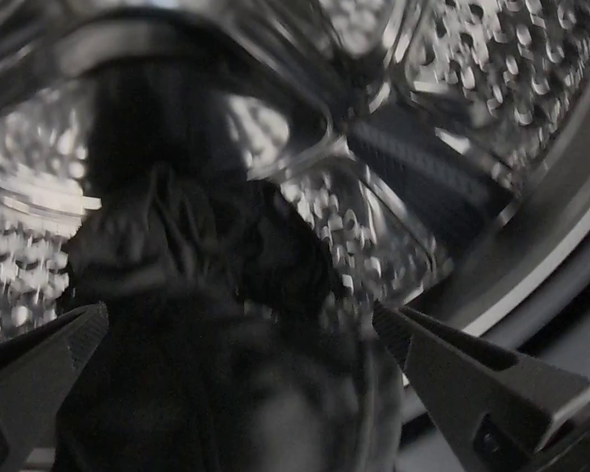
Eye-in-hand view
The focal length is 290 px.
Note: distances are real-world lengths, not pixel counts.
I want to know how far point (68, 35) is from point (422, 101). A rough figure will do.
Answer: 12 inches.
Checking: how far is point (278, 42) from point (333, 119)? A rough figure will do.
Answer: 4 inches.
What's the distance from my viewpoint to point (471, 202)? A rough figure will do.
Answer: 7 inches.
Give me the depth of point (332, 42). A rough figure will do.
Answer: 9 inches.
